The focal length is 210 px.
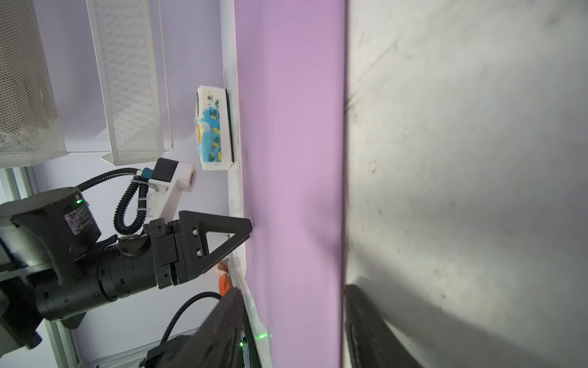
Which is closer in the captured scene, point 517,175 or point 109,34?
point 517,175

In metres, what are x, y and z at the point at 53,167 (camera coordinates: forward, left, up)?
(0.420, 0.482, 0.020)

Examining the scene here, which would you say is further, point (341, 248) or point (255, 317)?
point (255, 317)

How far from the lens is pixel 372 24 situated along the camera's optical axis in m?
0.071

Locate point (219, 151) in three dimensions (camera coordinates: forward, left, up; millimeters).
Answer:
(386, 133, 46)

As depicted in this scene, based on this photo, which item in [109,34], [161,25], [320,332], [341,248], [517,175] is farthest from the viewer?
[161,25]

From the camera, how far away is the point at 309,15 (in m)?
0.099

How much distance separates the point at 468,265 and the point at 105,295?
0.953 ft

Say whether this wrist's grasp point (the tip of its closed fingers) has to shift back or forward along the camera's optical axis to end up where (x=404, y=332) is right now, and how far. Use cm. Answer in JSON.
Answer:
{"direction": "back", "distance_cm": 2.4}

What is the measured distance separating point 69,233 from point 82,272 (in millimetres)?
39

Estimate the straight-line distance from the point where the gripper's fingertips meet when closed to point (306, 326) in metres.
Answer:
0.060

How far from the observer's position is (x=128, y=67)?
0.331m

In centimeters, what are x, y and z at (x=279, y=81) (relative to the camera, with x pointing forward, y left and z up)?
(13.8, 0.7, 6.1)

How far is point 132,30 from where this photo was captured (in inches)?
12.96

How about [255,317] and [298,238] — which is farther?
[255,317]

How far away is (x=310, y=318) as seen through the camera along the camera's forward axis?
5.19 inches

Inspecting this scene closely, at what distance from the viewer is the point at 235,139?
1.213ft

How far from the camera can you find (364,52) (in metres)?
0.075

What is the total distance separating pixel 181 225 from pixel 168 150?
0.332 meters

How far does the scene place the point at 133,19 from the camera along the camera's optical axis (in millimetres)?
328

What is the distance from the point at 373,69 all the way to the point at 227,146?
1.164 feet

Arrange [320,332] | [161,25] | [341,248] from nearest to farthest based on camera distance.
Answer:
[341,248], [320,332], [161,25]

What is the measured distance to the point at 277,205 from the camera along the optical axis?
0.174 metres

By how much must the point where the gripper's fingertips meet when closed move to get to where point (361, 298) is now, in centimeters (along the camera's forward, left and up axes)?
(-1.3, -2.9, 0.6)

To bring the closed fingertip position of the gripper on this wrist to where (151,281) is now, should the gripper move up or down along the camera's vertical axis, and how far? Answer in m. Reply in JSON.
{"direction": "down", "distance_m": 0.049}

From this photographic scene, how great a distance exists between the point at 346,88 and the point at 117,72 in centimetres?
39.3
